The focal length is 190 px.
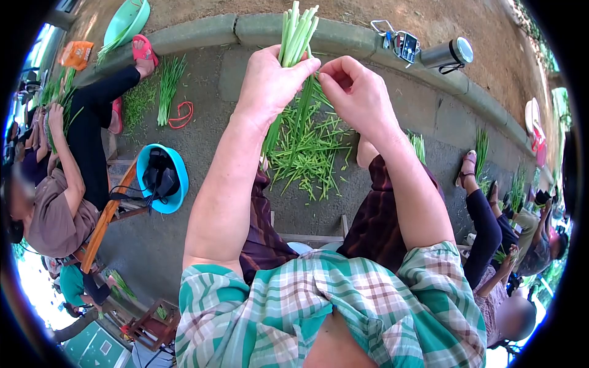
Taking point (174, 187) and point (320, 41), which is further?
point (174, 187)

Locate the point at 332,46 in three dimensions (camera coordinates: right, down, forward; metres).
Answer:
(0.148, -0.463, 0.556)

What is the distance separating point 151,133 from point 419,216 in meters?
1.09

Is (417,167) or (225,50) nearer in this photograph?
(417,167)

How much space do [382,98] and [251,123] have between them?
156 millimetres

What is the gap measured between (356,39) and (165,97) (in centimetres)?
84.1

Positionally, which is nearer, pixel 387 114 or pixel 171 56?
pixel 387 114

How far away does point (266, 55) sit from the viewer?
0.618ft

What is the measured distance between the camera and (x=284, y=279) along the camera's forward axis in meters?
0.25

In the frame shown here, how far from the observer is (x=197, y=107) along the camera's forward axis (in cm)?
71.5

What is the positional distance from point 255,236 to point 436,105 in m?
0.95

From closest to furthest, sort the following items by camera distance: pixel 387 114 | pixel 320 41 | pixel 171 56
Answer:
pixel 387 114 → pixel 320 41 → pixel 171 56

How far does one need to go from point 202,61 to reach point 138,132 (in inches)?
20.69

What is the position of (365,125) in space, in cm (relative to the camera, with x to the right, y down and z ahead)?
(8.7, -5.8, 20.6)

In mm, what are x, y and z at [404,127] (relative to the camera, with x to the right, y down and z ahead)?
(502, -211, 711)

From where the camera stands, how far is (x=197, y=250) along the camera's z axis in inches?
8.63

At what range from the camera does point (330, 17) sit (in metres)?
0.52

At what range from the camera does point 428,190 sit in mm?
210

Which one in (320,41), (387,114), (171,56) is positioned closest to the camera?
(387,114)

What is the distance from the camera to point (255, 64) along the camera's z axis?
0.19 m

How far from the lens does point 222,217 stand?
0.722 feet

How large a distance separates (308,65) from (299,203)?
641mm

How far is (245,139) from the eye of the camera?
7.75 inches
